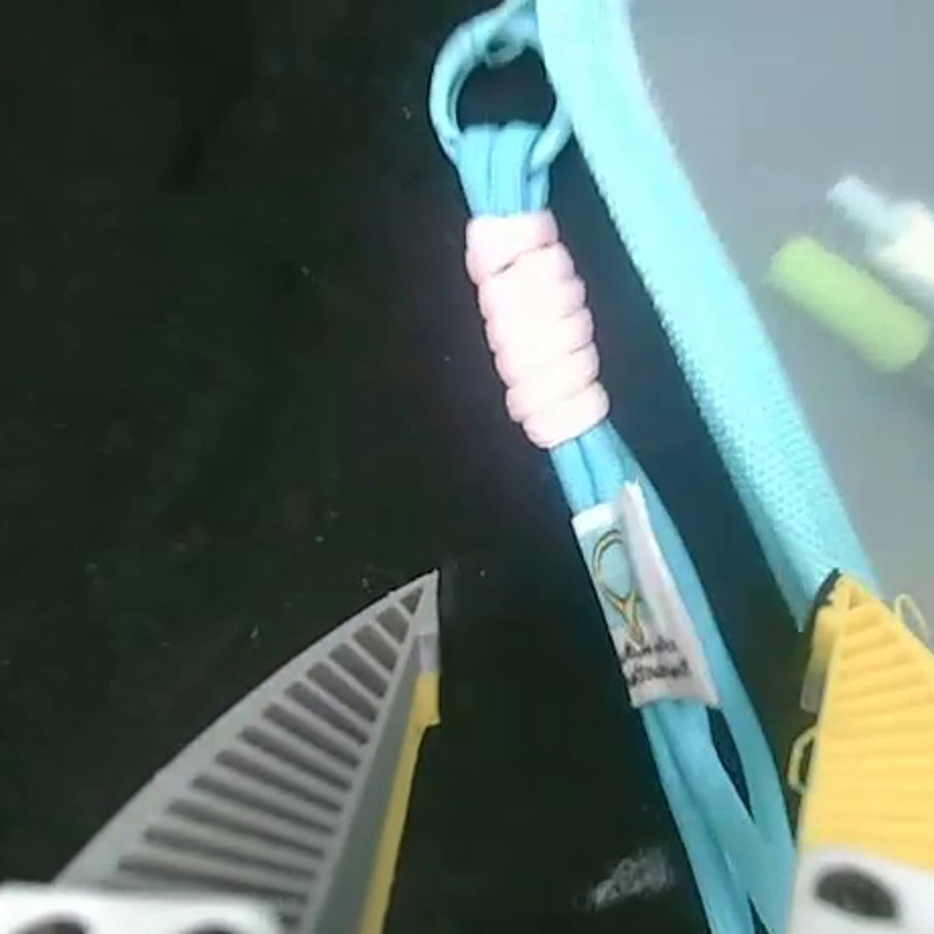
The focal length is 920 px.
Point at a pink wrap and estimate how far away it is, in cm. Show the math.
Pixel: (533, 327)
Opposite edges: (510, 218), (570, 439)
Apparent size = √((570 − 510)² + (439 − 218)²) = 229 px
Physical size ≈ 3.3 cm
Distance from the camera = focal length × physical size / apparent size = 920 × 3.3 / 229 = 13.3 cm
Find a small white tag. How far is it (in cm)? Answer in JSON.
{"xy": [647, 600], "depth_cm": 13.3}
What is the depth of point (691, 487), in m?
0.147
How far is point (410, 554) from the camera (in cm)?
15.4
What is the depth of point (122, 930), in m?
0.071
